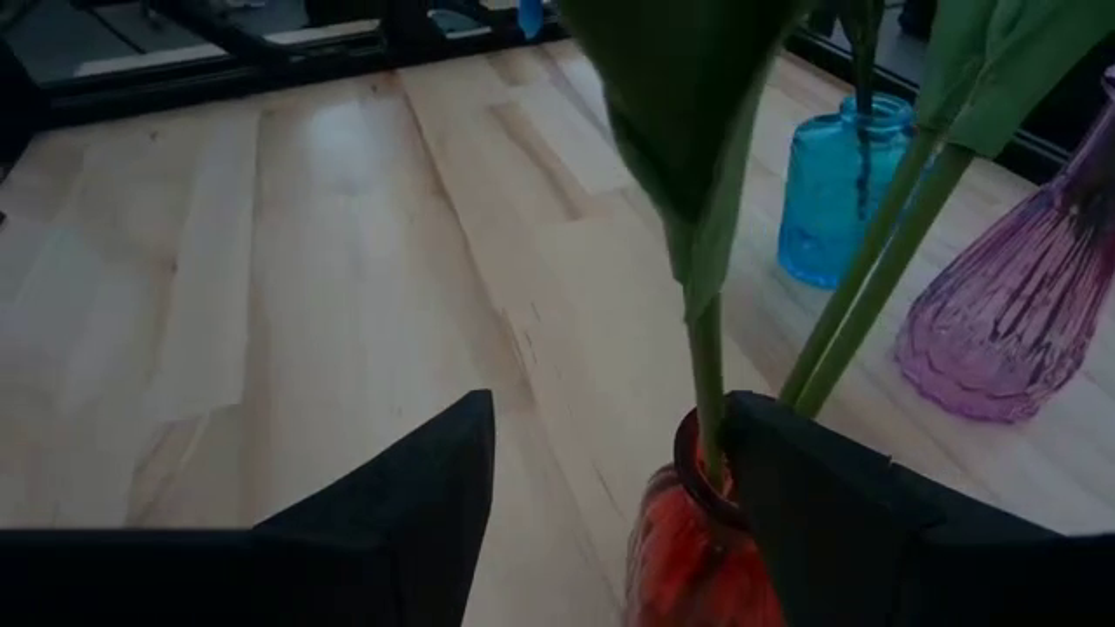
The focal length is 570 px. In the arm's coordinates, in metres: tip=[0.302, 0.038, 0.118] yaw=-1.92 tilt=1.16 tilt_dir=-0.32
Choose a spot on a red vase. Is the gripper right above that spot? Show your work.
Red vase: pixel (715, 586)
Going straight down, the gripper lands at: (617, 412)
Gap right in the picture ≈ 0.020 m
Gap up in the picture ≈ -0.018 m
Picture right, in the arm's axes = (cos(yaw), sin(yaw)) = (cos(-1.92), sin(-1.92)) = (-0.342, -0.940)
Picture up, in the arm's axes = (-sin(yaw), cos(yaw)) = (0.940, -0.342)
Move = gap right * picture right + gap up * picture up = 0.020 * (-0.342, -0.940) + (-0.018) * (0.940, -0.342) = (-0.024, -0.013) m
Goal = tip + move = (0.302, 0.038) + (-0.024, -0.013) = (0.278, 0.025) m
Distance to move = sqrt((-0.024)^2 + (-0.013)^2) = 0.027 m
Lined up (within 0.02 m)? 0.027 >= 0.02, so no
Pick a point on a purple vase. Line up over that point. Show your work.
Purple vase: pixel (997, 331)
Going straight down, the gripper lands at: (617, 412)
Gap right in the picture ≈ 0.165 m
Gap up in the picture ≈ 0.098 m
Picture right, in the arm's axes = (cos(yaw), sin(yaw)) = (cos(-1.92), sin(-1.92)) = (-0.342, -0.940)
Picture up, in the arm's axes = (-sin(yaw), cos(yaw)) = (0.940, -0.342)
Move = gap right * picture right + gap up * picture up = 0.165 * (-0.342, -0.940) + 0.098 * (0.940, -0.342) = (0.036, -0.189) m
Goal = tip + move = (0.302, 0.038) + (0.036, -0.189) = (0.338, -0.151) m
Distance to move = sqrt(0.036^2 + (-0.189)^2) = 0.192 m
Lined up before the move (within 0.02 m)? 0.192 >= 0.02, so no
